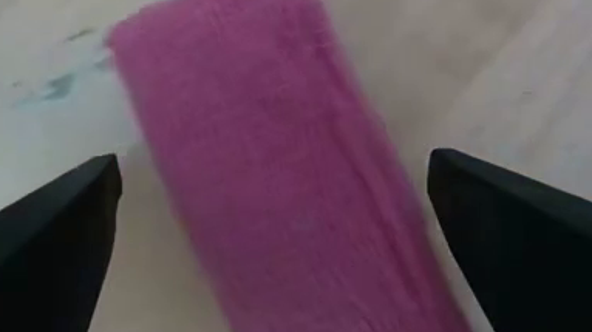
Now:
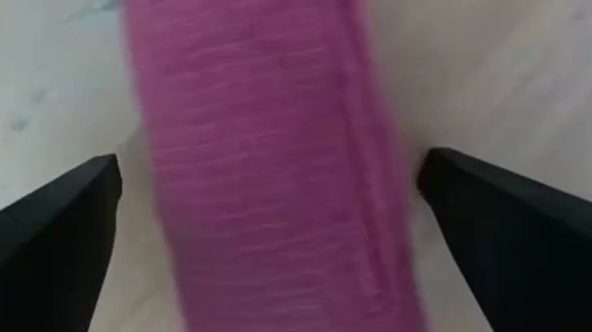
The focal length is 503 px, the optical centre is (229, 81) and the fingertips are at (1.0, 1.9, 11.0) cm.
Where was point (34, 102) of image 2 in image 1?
out of view
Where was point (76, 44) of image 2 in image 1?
[22, 128]
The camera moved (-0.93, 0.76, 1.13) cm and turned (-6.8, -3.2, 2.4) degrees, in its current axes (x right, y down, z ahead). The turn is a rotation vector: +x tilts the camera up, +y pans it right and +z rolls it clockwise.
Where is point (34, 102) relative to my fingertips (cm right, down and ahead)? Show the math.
In image 1: out of view, so can't triangulate
Depth by eye ≈ 12.0 cm
Right of the camera = (x - centre x) * depth / focal length = (34 - 229) * 12.0 / 503 = -4.7 cm
Down from the camera = (y - centre y) * depth / focal length = (102 - 81) * 12.0 / 503 = 0.5 cm
Offset = (right, down, depth) - fingertips = (-4.7, 0.5, 12.0) - (1.0, 1.9, 11.0) = (-5.7, -1.4, 1.0) cm
Would the fingertips close on that exact spot? no
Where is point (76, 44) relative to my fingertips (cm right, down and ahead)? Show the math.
In image 1: (22, 128)
Lens distortion: small
Corrected for the turn = (22, 128) rotated by (6.8, 3.2, -2.4) degrees = (56, 76)
Shift in y = 76 - 44 = 32 px
Pixels from centre = 76 - 81 = -5 px
Depth = (focal length * move down - pixels from centre * move ahead) / shift = (503 * 0.76 - (-5) * 1.13) / 32 = (382.28 - (-5.65)) / 32 = 387.93 / 32 = 12.1 cm
Right of the camera = (x - centre x) * depth / focal length = (76 - 229) * 12.1 / 503 = -3.7 cm
Down from the camera = (y - centre y) * depth / focal length = (44 - 81) * 12.1 / 503 = -0.9 cm
Offset = (right, down, depth) - fingertips = (-3.7, -0.9, 12.1) - (1.0, 1.9, 11.0) = (-4.7, -2.8, 1.1) cm
Would the fingertips close on that exact spot? no
